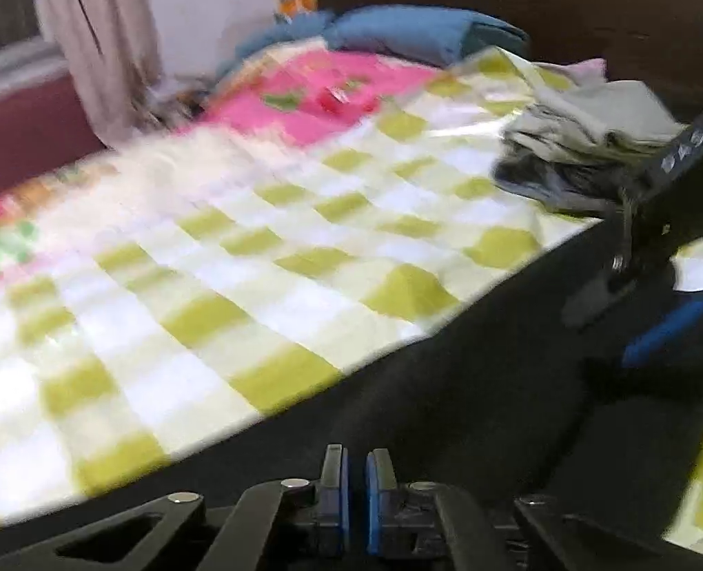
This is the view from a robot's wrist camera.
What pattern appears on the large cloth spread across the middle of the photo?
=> It has a checked pattern of yellow-green and white.
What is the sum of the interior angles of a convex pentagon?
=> 540 degrees
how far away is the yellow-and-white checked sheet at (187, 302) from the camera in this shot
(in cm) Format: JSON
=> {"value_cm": 40}
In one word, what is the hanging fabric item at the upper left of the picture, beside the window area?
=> Curtain
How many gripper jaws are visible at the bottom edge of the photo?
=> Two jaws
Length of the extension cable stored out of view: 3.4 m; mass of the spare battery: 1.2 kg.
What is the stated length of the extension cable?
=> 3.4 m
